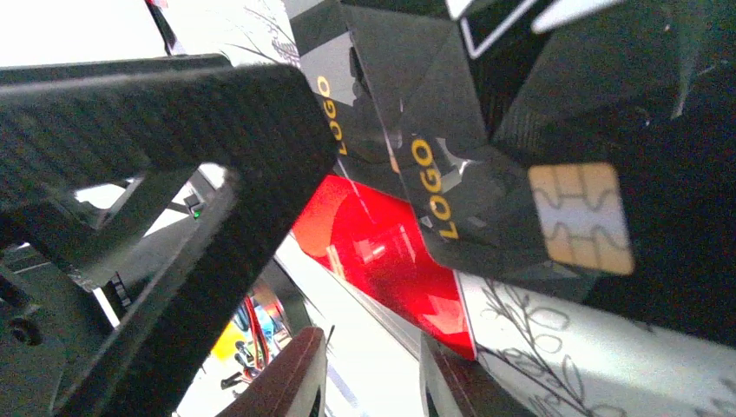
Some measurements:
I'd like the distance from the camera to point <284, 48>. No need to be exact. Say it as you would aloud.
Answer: Three inches
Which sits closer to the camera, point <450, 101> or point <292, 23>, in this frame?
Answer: Point <450, 101>
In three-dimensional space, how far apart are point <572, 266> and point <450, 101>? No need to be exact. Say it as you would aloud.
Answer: One inch
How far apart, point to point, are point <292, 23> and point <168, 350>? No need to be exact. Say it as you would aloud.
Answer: Two inches
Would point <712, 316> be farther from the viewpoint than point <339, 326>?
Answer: No
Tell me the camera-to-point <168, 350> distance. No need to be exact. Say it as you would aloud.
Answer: Two inches
